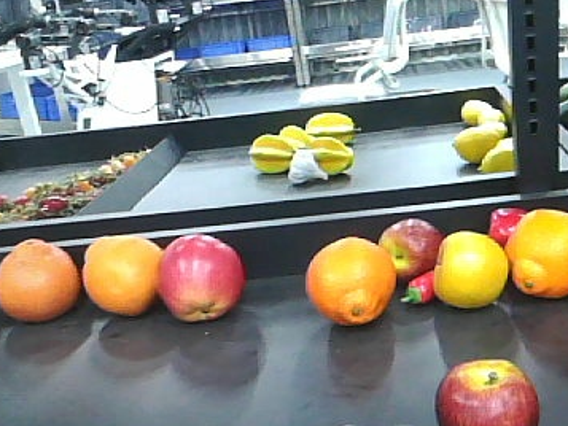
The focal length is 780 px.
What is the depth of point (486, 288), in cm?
80.9
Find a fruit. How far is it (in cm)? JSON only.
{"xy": [201, 274], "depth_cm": 85.5}
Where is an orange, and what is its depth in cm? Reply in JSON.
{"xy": [349, 275], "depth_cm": 79.9}
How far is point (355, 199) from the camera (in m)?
1.07
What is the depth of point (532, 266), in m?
0.81
